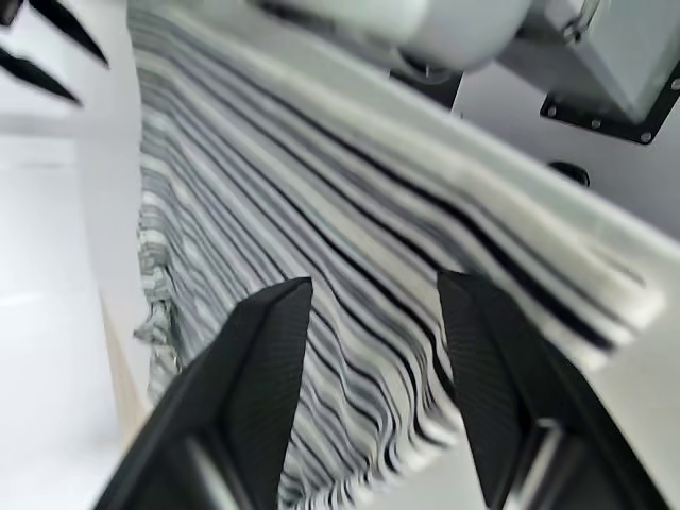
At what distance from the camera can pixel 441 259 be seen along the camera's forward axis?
0.108m

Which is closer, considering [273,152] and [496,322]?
[496,322]

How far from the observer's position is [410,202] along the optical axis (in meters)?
0.111

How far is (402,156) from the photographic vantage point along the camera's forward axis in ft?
0.359

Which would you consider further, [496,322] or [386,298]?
[386,298]

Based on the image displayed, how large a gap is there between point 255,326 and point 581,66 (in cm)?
31.3

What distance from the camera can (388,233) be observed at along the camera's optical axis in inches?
4.72

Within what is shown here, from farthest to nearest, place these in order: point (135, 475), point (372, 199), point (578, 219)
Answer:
point (372, 199) → point (578, 219) → point (135, 475)

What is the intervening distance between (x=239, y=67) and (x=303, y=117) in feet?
0.163

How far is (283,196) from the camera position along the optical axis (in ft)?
0.496

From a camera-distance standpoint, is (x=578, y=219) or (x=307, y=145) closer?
(x=578, y=219)

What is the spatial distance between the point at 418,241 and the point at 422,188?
0.059 feet

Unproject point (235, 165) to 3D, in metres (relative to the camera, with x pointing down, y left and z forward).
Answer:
(-0.058, 0.063, 0.173)

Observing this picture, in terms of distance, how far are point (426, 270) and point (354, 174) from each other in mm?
46

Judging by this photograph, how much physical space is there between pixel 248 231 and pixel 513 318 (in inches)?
5.91

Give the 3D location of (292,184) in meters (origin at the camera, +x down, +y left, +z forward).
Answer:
(-0.040, 0.027, 0.144)

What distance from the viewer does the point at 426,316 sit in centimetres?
11.5

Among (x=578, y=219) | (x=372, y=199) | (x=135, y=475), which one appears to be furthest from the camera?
(x=372, y=199)

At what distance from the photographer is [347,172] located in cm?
12.3

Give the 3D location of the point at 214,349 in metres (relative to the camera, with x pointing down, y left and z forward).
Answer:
(0.015, 0.027, 0.062)

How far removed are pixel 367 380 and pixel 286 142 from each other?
0.110m

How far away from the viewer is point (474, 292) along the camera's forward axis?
0.248 feet

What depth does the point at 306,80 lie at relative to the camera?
0.127m
